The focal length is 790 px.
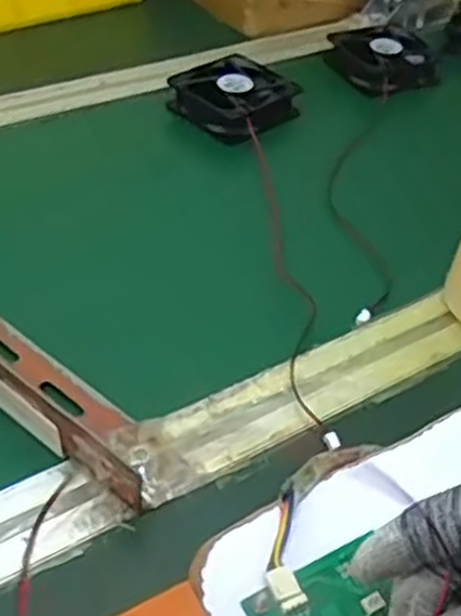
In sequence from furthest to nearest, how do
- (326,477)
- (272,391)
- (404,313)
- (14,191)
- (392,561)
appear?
1. (14,191)
2. (404,313)
3. (272,391)
4. (326,477)
5. (392,561)

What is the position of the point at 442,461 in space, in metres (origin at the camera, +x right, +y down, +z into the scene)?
(0.099, 0.072, 0.368)

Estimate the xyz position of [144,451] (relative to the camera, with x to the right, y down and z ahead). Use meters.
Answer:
(-0.040, 0.067, 0.377)

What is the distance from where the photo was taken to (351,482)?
0.356 m

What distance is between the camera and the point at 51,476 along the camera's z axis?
1.233ft

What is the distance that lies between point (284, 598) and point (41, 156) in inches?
15.91

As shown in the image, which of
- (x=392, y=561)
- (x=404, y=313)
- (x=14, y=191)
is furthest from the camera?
(x=14, y=191)

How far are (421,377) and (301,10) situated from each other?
1.426 ft

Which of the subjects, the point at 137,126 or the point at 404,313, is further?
the point at 137,126

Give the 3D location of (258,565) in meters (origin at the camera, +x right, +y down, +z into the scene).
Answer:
(0.011, 0.104, 0.326)

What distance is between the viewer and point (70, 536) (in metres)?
0.353

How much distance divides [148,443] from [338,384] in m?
0.107

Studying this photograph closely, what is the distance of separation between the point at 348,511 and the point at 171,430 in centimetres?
9.9

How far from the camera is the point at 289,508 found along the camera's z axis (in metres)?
0.341

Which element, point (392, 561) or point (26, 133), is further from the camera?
point (26, 133)

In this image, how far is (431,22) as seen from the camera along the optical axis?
757 millimetres

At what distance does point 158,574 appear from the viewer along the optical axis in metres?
0.384

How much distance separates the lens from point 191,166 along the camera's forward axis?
0.618m

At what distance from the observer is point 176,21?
794 millimetres

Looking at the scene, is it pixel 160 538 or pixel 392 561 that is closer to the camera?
pixel 392 561

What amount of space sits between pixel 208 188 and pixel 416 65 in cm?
22.4

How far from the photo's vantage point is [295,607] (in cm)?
31.0

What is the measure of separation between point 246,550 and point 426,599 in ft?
0.262
